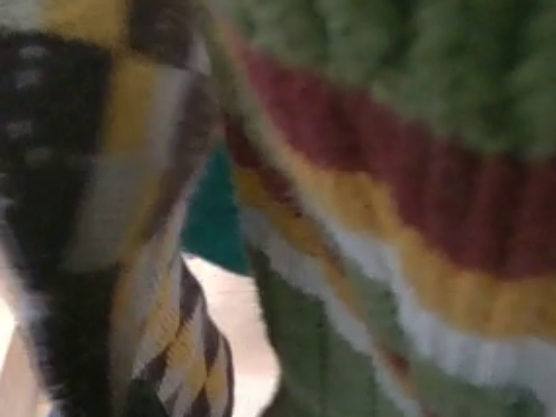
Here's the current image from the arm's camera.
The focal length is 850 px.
- farther from lens, the point at (45, 184) or the point at (129, 293): The point at (129, 293).
- the brown-and-yellow argyle sock at pixel (63, 63) z distance from camera: 3.0 inches.
- Distance (the brown-and-yellow argyle sock at pixel (63, 63), the point at (65, 303)): 1.0 inches.
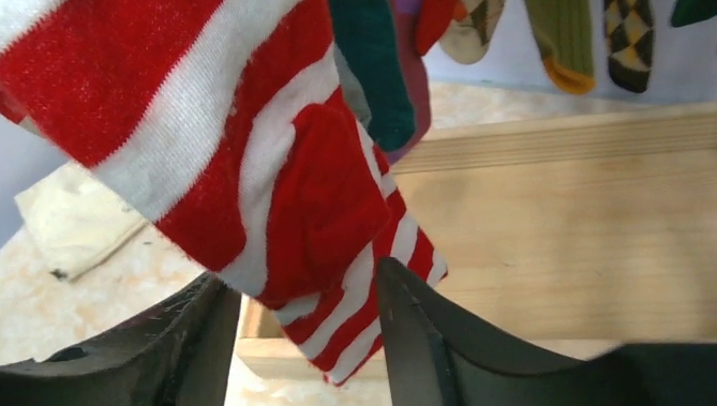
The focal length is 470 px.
- farther from lens, the point at (77, 232) or the point at (447, 350): The point at (77, 232).
- the point at (367, 371) z distance from camera: 14.7 inches.
- Distance (the point at (543, 180), the point at (503, 180)): 1.5 inches.
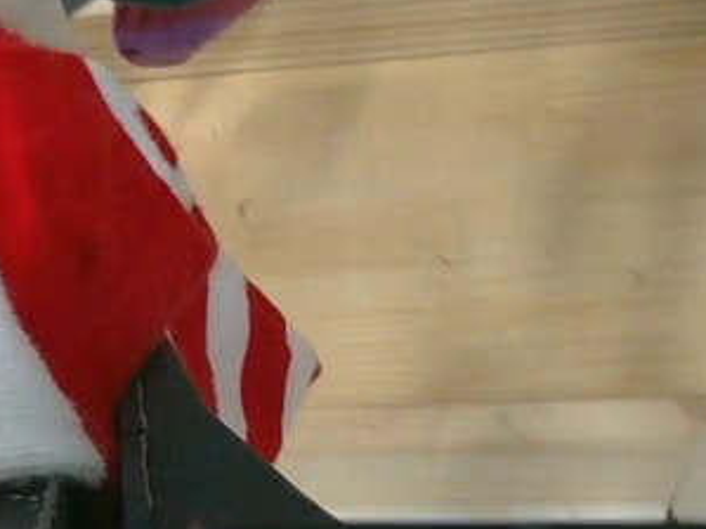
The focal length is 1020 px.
- farther from lens, the point at (589, 506) or the wooden stand at pixel (567, 175): The wooden stand at pixel (567, 175).
- the point at (636, 301) z distance from camera: 16.8 inches.
- Distance (the point at (428, 360), the wooden stand at pixel (567, 175)): 4.3 inches.
